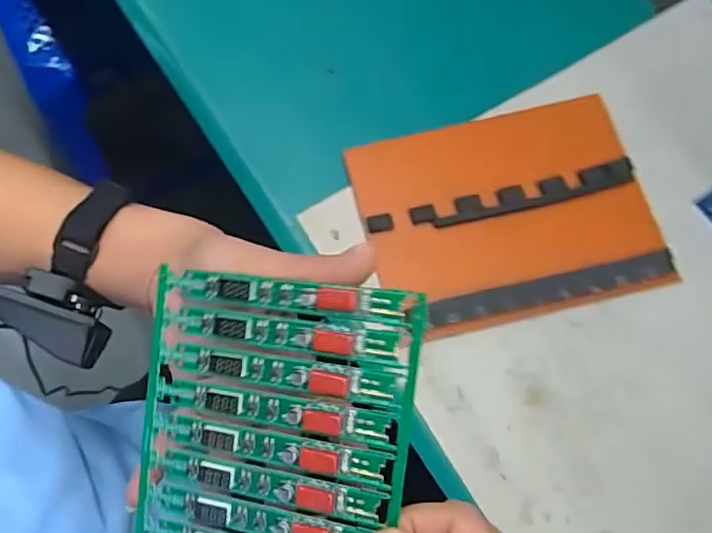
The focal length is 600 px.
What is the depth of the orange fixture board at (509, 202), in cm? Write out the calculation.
Opposite edges: (375, 251), (641, 187)
True span ≈ 16.6 cm
Span in pixels = √((641 - 375)² + (251 - 187)²) = 274 px
Depth = focal length · true span / span in pixels = 600 · 16.6 / 274 = 36.4 cm
